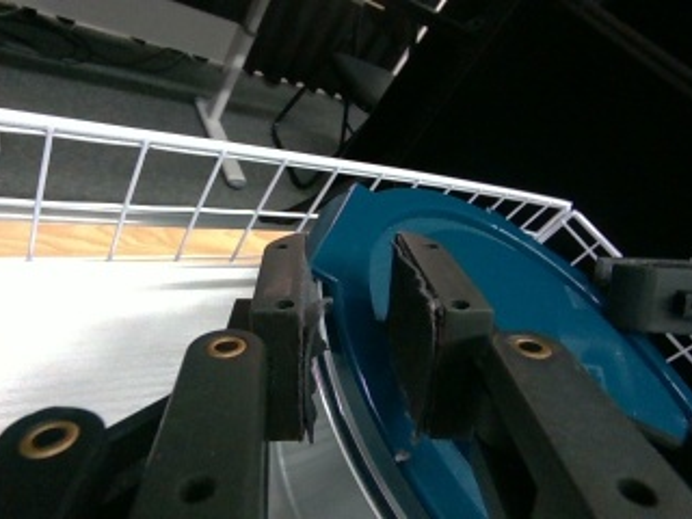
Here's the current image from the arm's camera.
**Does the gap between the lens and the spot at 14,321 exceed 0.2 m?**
Yes

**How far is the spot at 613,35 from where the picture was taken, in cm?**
Around 114.2 cm

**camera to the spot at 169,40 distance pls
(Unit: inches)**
Around 59.8 in

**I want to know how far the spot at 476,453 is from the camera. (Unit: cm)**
Around 7.3 cm

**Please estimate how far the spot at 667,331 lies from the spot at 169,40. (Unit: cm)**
Around 170.3 cm

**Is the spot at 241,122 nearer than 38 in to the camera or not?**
No

